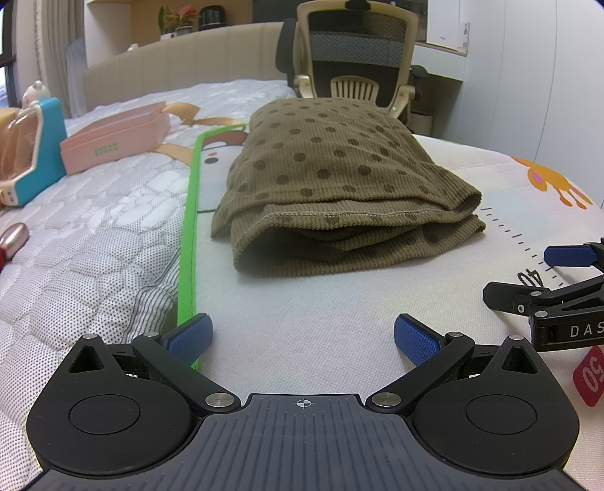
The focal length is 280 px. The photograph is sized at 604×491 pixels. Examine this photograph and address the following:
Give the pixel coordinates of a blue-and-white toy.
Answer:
(33, 151)

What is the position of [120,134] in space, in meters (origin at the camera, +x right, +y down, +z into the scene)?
(-0.320, -0.203, 0.384)

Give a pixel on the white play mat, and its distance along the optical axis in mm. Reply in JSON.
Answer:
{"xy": [302, 314], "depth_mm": 169}

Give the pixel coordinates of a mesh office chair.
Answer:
[355, 53]

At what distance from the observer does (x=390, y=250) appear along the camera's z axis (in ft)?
0.668

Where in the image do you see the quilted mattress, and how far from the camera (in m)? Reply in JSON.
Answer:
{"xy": [94, 241], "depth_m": 0.219}

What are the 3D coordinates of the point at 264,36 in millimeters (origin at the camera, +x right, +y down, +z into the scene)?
(-205, -1090, 1122)

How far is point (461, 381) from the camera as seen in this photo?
2.44 inches

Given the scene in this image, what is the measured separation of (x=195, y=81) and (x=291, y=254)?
151.3 cm

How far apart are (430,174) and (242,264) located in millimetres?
199

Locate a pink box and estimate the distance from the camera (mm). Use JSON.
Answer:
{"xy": [113, 137], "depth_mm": 382}

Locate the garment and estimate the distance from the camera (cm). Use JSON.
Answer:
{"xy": [339, 181], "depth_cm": 21.6}

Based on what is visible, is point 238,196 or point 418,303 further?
point 238,196

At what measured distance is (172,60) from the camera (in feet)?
3.791

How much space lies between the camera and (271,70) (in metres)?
1.233

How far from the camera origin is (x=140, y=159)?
0.391m

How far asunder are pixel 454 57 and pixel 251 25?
3.644ft

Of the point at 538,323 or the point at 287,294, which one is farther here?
the point at 287,294

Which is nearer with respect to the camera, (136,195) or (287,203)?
(287,203)

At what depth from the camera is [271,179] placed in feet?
0.713

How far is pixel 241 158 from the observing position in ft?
0.794

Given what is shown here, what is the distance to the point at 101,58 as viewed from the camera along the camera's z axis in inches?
45.98

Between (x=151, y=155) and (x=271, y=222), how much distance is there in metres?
0.349
